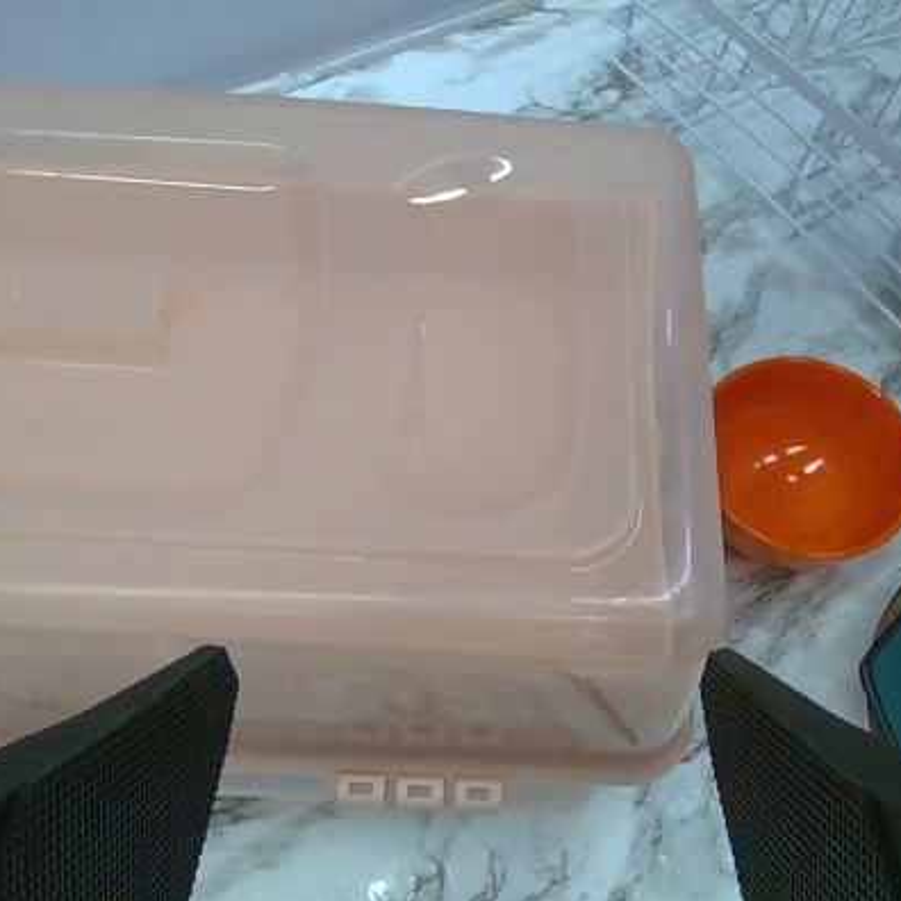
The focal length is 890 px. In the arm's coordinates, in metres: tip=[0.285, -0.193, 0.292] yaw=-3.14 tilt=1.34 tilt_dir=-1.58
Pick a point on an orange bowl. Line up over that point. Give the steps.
Orange bowl: at (817, 456)
Going straight down, the gripper lands at: (472, 876)
Gap right in the picture ~ 0.176 m
Gap up in the picture ~ 0.205 m
Picture right, in the arm's axes = (cos(yaw), sin(yaw)) = (cos(-3.14), sin(-3.14)) = (-1.000, -0.002)
Picture up, in the arm's axes = (-sin(yaw), cos(yaw)) = (0.002, -1.000)
Move = gap right * picture right + gap up * picture up = 0.176 * (-1.000, -0.002) + 0.205 * (0.002, -1.000) = (-0.176, -0.205) m
New position = tip + move = (0.285, -0.193) + (-0.176, -0.205) = (0.109, -0.398) m
Length of the move = sqrt((-0.176)**2 + (-0.205)**2) = 0.270 m
Lined up before moving (within 0.02 m)? 0.270 >= 0.02, so no
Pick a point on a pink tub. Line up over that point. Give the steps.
Pink tub: at (226, 387)
Going straight down, the gripper lands at: (472, 876)
Gap right in the picture ~ -0.071 m
Gap up in the picture ~ 0.105 m
Picture right, in the arm's axes = (cos(yaw), sin(yaw)) = (cos(-3.14), sin(-3.14)) = (-1.000, -0.002)
Picture up, in the arm's axes = (-sin(yaw), cos(yaw)) = (0.002, -1.000)
Move = gap right * picture right + gap up * picture up = -0.071 * (-1.000, -0.002) + 0.105 * (0.002, -1.000) = (0.071, -0.105) m
New position = tip + move = (0.285, -0.193) + (0.071, -0.105) = (0.356, -0.298) m
Length of the move = sqrt(0.071**2 + (-0.105)**2) = 0.127 m
Lined up before moving (within 0.02 m)? 0.127 >= 0.02, so no
